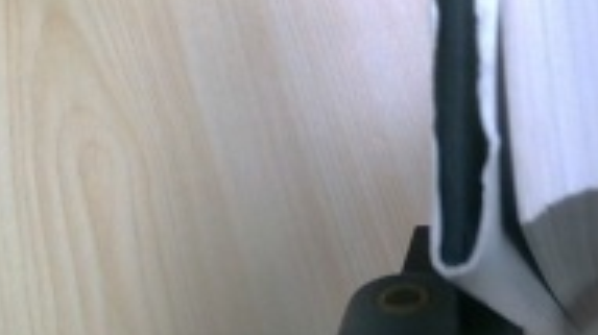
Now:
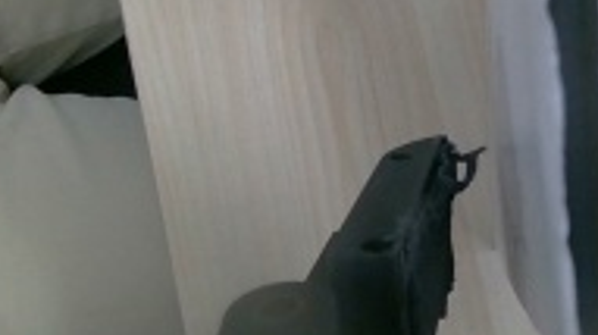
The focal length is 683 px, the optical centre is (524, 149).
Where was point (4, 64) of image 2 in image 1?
out of view
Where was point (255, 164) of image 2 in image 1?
out of view
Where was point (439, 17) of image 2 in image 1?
[234, 130]
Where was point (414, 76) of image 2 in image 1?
[204, 197]
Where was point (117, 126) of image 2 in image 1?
out of view
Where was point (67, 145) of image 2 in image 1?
out of view
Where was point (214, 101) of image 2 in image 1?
out of view
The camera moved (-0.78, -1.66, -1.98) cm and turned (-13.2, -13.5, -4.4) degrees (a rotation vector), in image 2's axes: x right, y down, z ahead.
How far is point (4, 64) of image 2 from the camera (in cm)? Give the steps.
In image 1: out of view, so can't triangulate
Estimated depth ≈ 37.2 cm
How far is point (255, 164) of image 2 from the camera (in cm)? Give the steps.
In image 1: out of view, so can't triangulate
Estimated depth ≈ 25.4 cm
